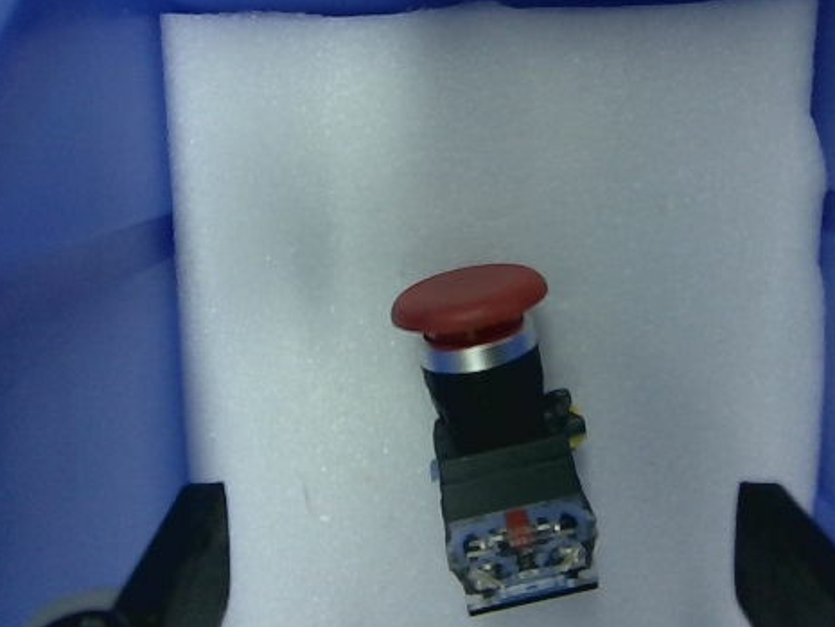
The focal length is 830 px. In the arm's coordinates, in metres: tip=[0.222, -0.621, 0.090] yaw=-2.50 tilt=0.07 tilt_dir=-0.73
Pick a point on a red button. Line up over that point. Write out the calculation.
Red button: at (465, 306)
Spot straight below the gripper: (480, 434)
Offset right in the image ≈ -0.004 m
Offset up in the image ≈ 0.032 m
Image right, in the arm's axes = (cos(yaw), sin(yaw)) = (cos(-2.50), sin(-2.50)) = (-0.801, -0.598)
Image up, in the arm's axes = (-sin(yaw), cos(yaw)) = (0.598, -0.801)
Move = offset right × image right + offset up × image up = -0.004 × (-0.801, -0.598) + 0.032 × (0.598, -0.801) = (0.022, -0.023) m
New position = tip + move = (0.222, -0.621) + (0.022, -0.023) = (0.244, -0.644) m
Length of the move = √(0.022² + (-0.023)²) = 0.032 m
Lined up to begin with (within 0.02 m)? 0.032 ≥ 0.02, so no
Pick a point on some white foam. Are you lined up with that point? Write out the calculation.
White foam: at (625, 151)
Spot straight below the gripper: (480, 434)
Offset right in the image ≈ 0.040 m
Offset up in the image ≈ 0.066 m
Image right, in the arm's axes = (cos(yaw), sin(yaw)) = (cos(-2.50), sin(-2.50)) = (-0.801, -0.598)
Image up, in the arm's axes = (-sin(yaw), cos(yaw)) = (0.598, -0.801)
Move = offset right × image right + offset up × image up = 0.040 × (-0.801, -0.598) + 0.066 × (0.598, -0.801) = (0.007, -0.077) m
New position = tip + move = (0.222, -0.621) + (0.007, -0.077) = (0.229, -0.698) m
Length of the move = √(0.007² + (-0.077)²) = 0.077 m
Lined up (within 0.02 m)? 0.077 ≥ 0.02, so no
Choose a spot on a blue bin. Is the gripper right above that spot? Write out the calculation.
Blue bin: at (15, 423)
Spot straight below the gripper: (480, 434)
Offset right in the image ≈ -0.084 m
Offset up in the image ≈ 0.021 m
Image right, in the arm's axes = (cos(yaw), sin(yaw)) = (cos(-2.50), sin(-2.50)) = (-0.801, -0.598)
Image up, in the arm's axes = (-sin(yaw), cos(yaw)) = (0.598, -0.801)
Move = offset right × image right + offset up × image up = -0.084 × (-0.801, -0.598) + 0.021 × (0.598, -0.801) = (0.080, 0.033) m
New position = tip + move = (0.222, -0.621) + (0.080, 0.033) = (0.302, -0.588) m
Length of the move = √(0.080² + 0.033²) = 0.087 m
Lined up (within 0.02 m)? 0.087 ≥ 0.02, so no
